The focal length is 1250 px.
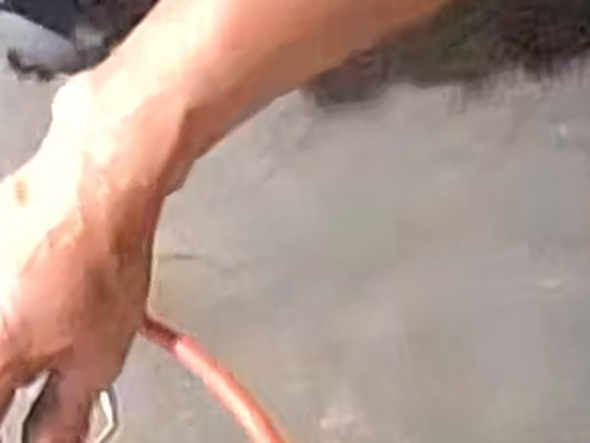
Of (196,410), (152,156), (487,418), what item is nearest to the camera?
(152,156)

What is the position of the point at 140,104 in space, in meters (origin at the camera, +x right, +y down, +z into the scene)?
(-0.056, -0.042, 0.451)

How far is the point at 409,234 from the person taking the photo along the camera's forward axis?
4.586 feet

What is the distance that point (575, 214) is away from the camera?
1.46 metres

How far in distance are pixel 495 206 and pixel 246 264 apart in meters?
0.29

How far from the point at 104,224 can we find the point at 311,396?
38.69 inches

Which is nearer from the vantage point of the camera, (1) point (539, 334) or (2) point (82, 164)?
(2) point (82, 164)

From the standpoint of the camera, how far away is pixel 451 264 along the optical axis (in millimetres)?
1428

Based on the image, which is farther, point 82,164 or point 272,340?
point 272,340

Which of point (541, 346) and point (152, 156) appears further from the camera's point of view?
point (541, 346)

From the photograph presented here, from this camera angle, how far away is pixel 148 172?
1.469 feet

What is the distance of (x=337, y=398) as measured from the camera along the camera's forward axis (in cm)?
141.8

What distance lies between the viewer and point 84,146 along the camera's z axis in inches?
18.04

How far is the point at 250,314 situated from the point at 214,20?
93.5 centimetres

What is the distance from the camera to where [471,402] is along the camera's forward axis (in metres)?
1.47

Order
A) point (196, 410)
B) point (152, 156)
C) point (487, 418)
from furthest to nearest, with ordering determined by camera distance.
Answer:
1. point (487, 418)
2. point (196, 410)
3. point (152, 156)

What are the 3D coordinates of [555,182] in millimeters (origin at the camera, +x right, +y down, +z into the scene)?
(287, -42, 1438)

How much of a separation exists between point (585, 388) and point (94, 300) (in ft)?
3.70

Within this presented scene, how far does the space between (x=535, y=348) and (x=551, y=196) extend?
17.8cm

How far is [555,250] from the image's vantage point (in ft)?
4.79

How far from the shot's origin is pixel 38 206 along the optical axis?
1.507 ft

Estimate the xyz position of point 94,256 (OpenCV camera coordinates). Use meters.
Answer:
(-0.072, 0.012, 0.448)

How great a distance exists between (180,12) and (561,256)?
42.19 inches
